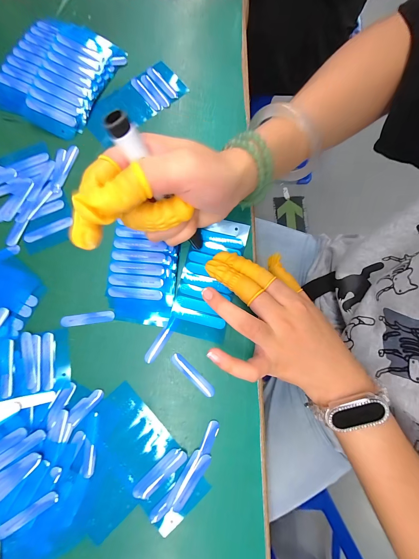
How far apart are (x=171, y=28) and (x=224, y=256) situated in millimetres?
312

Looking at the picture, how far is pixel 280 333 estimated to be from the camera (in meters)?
0.192

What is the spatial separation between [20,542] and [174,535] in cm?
12.7

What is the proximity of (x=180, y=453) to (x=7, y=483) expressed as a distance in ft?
0.473

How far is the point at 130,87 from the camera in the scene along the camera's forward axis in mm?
267

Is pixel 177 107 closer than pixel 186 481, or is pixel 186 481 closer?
pixel 186 481

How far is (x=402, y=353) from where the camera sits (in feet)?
0.730

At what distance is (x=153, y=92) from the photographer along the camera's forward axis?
0.267 m

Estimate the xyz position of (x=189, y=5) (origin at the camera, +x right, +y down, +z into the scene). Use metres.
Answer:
(-0.026, -0.351, 0.294)

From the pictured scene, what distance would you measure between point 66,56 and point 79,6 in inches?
3.96

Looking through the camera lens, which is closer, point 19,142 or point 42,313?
point 42,313

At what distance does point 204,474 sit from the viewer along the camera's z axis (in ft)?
0.657

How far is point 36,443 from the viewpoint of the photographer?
0.199m

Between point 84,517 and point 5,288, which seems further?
point 5,288

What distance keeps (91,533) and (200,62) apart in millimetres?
495

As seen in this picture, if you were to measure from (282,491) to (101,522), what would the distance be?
11.23 inches

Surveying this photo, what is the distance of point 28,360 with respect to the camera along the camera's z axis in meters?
0.214

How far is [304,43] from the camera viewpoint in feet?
1.715

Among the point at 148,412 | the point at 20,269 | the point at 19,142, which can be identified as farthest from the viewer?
the point at 19,142

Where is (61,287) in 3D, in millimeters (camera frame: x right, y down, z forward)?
(-149, 8, 231)

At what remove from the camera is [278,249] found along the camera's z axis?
42.3cm

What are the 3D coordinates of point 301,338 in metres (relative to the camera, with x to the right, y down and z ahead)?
(0.077, 0.049, 0.192)

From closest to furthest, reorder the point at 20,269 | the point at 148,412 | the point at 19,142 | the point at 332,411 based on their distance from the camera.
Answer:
the point at 332,411, the point at 148,412, the point at 20,269, the point at 19,142
